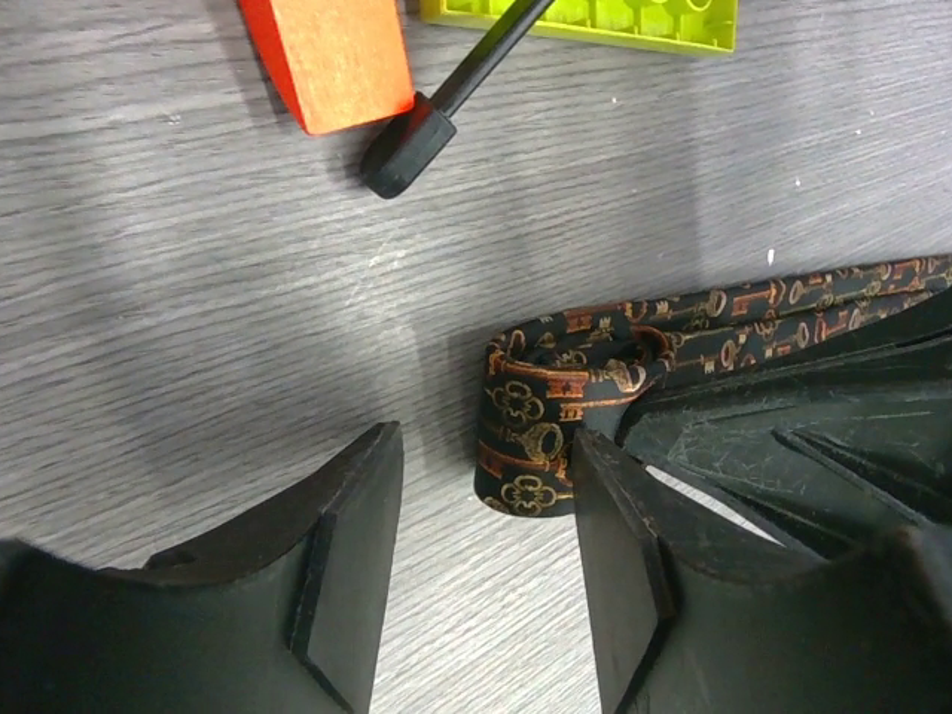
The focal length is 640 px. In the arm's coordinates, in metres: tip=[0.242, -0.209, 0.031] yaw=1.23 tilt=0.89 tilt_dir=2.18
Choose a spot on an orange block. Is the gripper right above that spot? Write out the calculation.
Orange block: at (326, 40)
Spot straight below the gripper: (440, 419)
Offset right in the image ≈ -0.033 m
Offset up in the image ≈ 0.082 m
Image right, in the arm's axes = (cos(yaw), sin(yaw)) = (cos(1.23), sin(1.23)) = (0.334, 0.942)
Image up, in the arm's axes = (-sin(yaw), cos(yaw)) = (-0.942, 0.334)
Move = offset right * image right + offset up * image up = -0.033 * (0.334, 0.942) + 0.082 * (-0.942, 0.334) = (-0.088, -0.004) m
Goal = tip + move = (0.242, -0.209) + (-0.088, -0.004) = (0.154, -0.213) m
Distance to move = sqrt((-0.088)^2 + (-0.004)^2) = 0.088 m
Lined up (within 0.02 m)? 0.088 >= 0.02, so no
